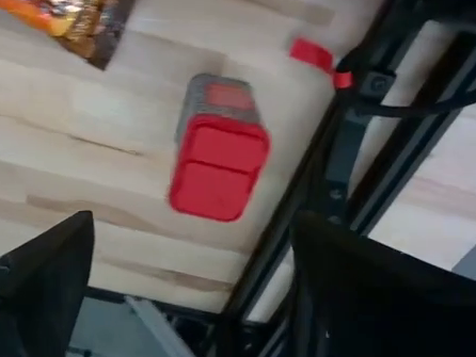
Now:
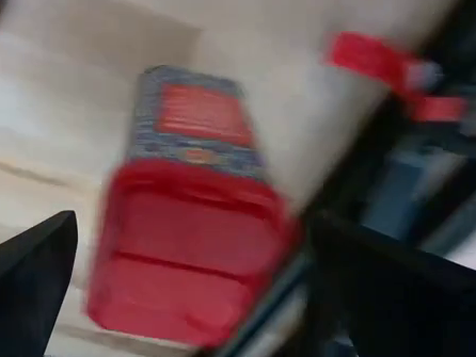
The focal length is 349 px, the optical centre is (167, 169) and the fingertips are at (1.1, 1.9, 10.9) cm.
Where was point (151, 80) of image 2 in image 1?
[197, 82]
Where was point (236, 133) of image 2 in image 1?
[246, 105]
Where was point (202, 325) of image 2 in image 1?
[227, 204]
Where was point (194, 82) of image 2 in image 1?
[223, 82]
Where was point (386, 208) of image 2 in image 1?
[344, 150]
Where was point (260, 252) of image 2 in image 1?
[259, 158]
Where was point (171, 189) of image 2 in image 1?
[216, 126]
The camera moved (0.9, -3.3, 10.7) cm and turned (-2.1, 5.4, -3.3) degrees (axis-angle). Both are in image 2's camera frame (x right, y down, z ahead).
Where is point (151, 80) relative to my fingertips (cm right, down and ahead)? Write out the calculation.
Match in image 1: (197, 82)
Lens distortion: small
With the camera's turn undone = (197, 82) rotated by (2.1, -5.4, 3.3) degrees = (170, 70)
Shift in x = 170 - 151 = 19 px
Pixels from centre = 170 - 167 = 3 px
Depth = (focal length * move right - pixels from centre * move ahead) / shift = (349 * 0.9 - 3 * 10.7) / 19 = (314.1 - 32.1) / 19 = 282 / 19 = 14.8 cm
Right of the camera = (x - centre x) * depth / focal length = (151 - 167) * 14.8 / 349 = -0.7 cm
Down from the camera = (y - centre y) * depth / focal length = (80 - 169) * 14.8 / 349 = -3.8 cm
From the fingertips = (right, down, depth) - fingertips = (-0.7, -3.8, 14.8) - (1.1, 1.9, 10.9) = (-1.8, -5.7, 3.9) cm
Would closing now pinch that exact spot? no
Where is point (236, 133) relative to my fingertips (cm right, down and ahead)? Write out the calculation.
Match in image 1: (246, 105)
Lens distortion: small
With the camera's turn undone = (246, 105) rotated by (2.1, -5.4, 3.3) degrees = (216, 97)
Shift in y = 97 - 133 = -36 px
Pixels from centre = 97 - 169 = -72 px
Depth = (focal length * move down - pixels from centre * move ahead) / shift = (349 * (-3.3) - (-72) * 10.7) / (-36) = (-1151.7 - (-770.4)) / (-36) = -381.3 / (-36) = 10.6 cm
Right of the camera = (x - centre x) * depth / focal length = (236 - 167) * 10.6 / 349 = 2.1 cm
Down from the camera = (y - centre y) * depth / focal length = (133 - 169) * 10.6 / 349 = -1.1 cm
From the fingertips = (right, down, depth) - fingertips = (2.1, -1.1, 10.6) - (1.1, 1.9, 10.9) = (1.0, -3.0, -0.3) cm
Would closing now pinch that exact spot? no
